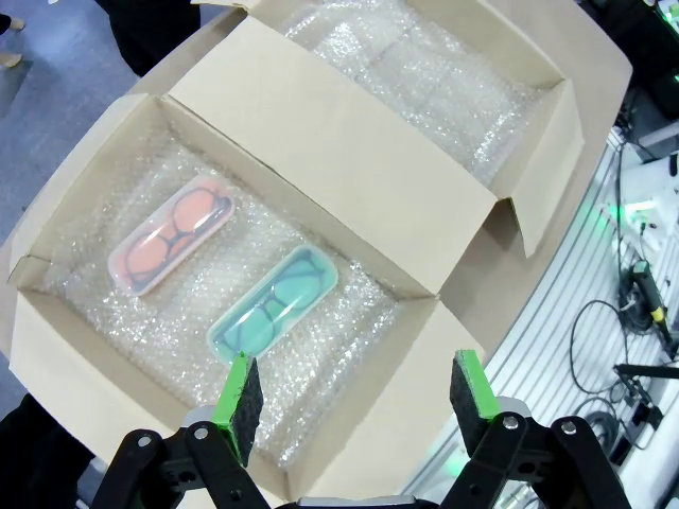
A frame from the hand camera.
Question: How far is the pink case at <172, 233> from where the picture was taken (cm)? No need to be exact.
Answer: 42 centimeters

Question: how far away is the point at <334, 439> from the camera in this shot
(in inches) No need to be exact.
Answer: 13 inches

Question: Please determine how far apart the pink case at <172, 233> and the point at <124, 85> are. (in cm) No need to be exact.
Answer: 132 centimeters

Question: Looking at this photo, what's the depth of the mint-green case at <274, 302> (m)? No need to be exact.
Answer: 0.40 meters

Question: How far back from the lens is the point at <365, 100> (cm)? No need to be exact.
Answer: 37 centimeters

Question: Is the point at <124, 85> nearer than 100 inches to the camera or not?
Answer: Yes

